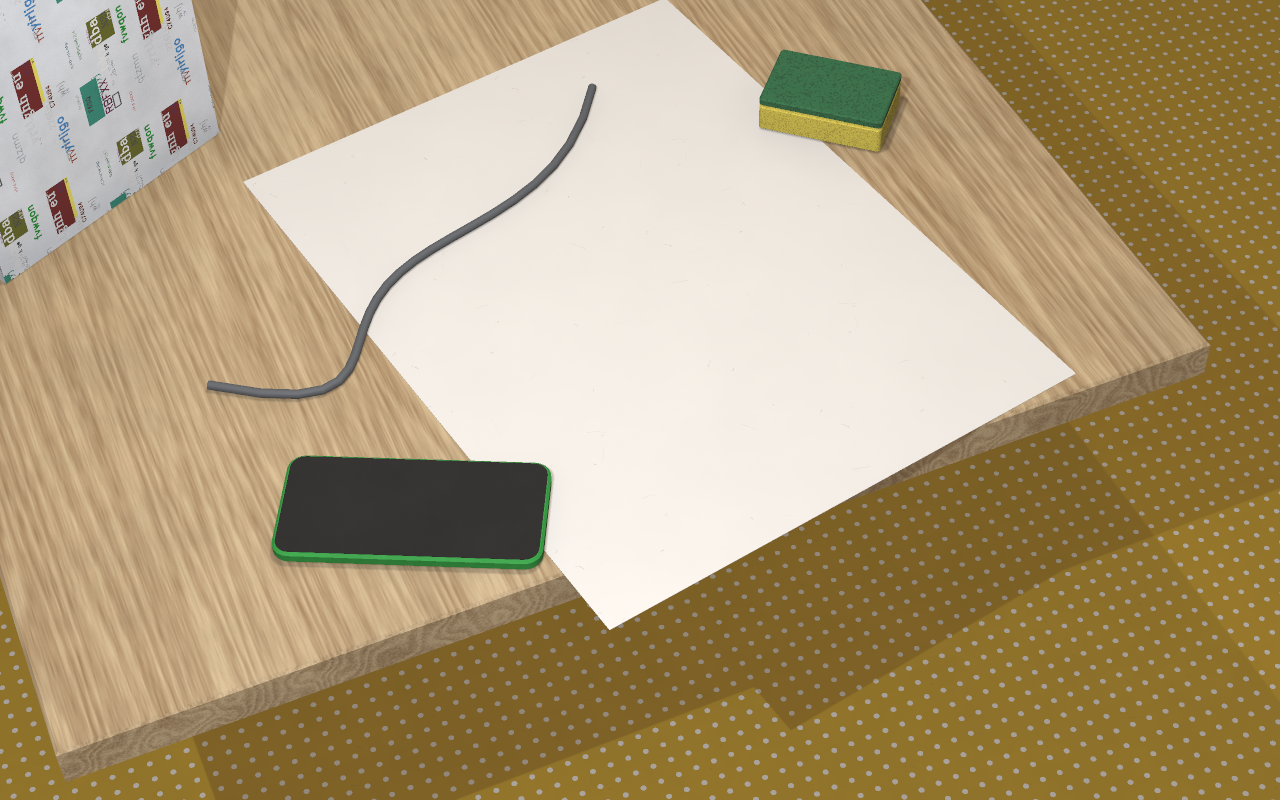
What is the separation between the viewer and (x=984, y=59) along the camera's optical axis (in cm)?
264.1

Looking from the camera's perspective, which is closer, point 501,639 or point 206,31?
point 206,31

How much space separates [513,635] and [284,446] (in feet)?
2.477

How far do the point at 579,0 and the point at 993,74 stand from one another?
1.062 metres

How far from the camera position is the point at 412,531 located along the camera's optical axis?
132.5 cm

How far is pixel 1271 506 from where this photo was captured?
2.189 m

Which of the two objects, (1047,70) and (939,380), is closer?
(939,380)

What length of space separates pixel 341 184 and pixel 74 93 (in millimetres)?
189

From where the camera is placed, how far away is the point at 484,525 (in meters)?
1.326

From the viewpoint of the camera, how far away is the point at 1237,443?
2243 millimetres

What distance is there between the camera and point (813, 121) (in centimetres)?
154.3

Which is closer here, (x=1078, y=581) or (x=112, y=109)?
(x=112, y=109)

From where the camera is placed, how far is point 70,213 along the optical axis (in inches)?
58.87

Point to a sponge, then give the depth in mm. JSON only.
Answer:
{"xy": [830, 100], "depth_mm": 1542}

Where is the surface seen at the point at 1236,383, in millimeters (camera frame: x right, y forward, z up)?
(601, 2295, 17)

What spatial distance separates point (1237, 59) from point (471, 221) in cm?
141.1

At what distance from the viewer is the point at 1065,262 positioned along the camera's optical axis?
147.3 cm

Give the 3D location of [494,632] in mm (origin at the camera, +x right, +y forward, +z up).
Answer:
(-135, 2109, -215)
